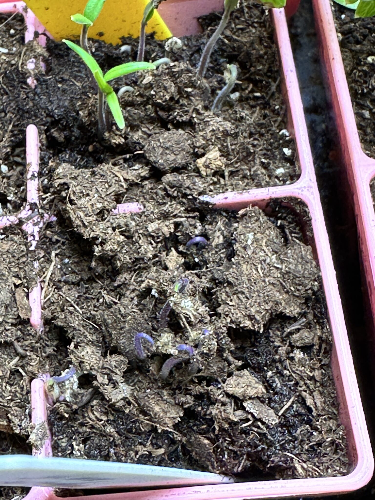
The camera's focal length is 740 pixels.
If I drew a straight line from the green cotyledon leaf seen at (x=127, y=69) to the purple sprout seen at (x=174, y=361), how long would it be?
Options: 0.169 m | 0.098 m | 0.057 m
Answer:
0.057 m
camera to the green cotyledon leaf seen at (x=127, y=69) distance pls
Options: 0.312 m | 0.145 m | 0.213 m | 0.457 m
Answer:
0.145 m
